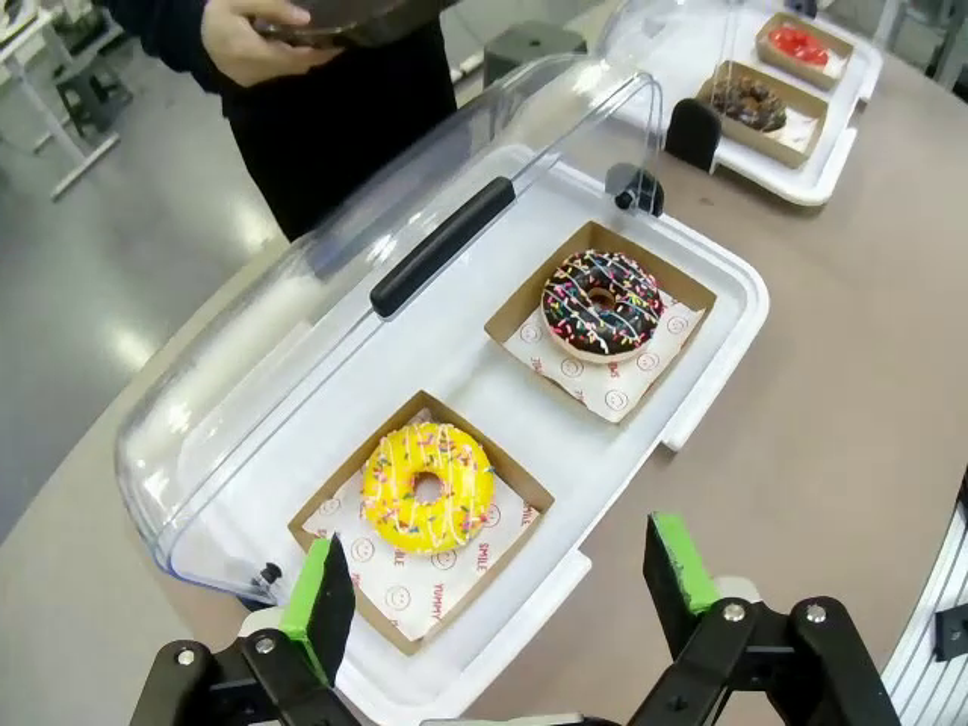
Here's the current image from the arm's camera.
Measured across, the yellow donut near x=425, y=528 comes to 0.091 m.
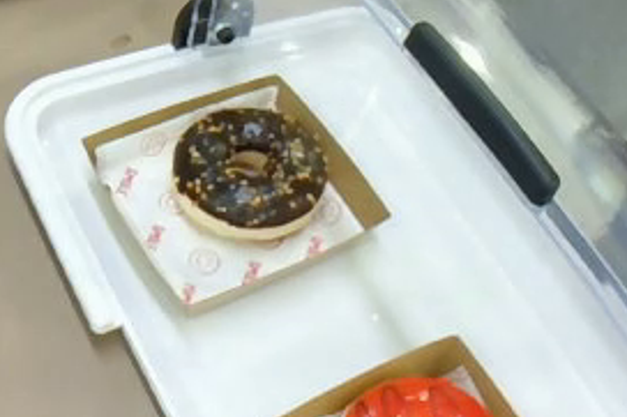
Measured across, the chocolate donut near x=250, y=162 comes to 0.090 m.
